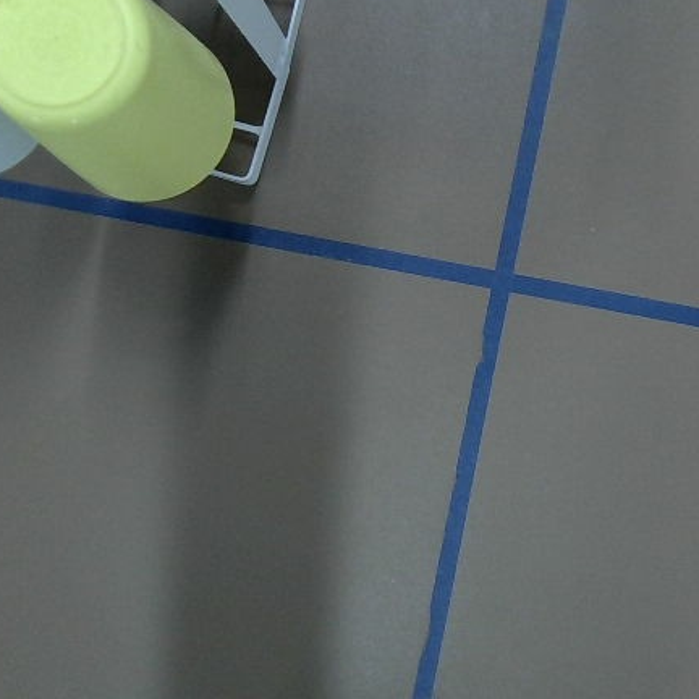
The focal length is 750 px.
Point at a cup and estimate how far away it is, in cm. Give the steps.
Location: (102, 76)
Opposite edges: (44, 144), (161, 10)
Span in pixels = √((161 − 44)² + (144 − 10)²) = 178 px
Physical span ≈ 5.9 cm
Depth = focal length × physical span ÷ span in pixels = 750 × 5.9 ÷ 178 = 24.9 cm
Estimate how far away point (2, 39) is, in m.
0.23
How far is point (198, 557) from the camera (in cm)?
39.6
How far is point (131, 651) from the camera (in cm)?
39.7
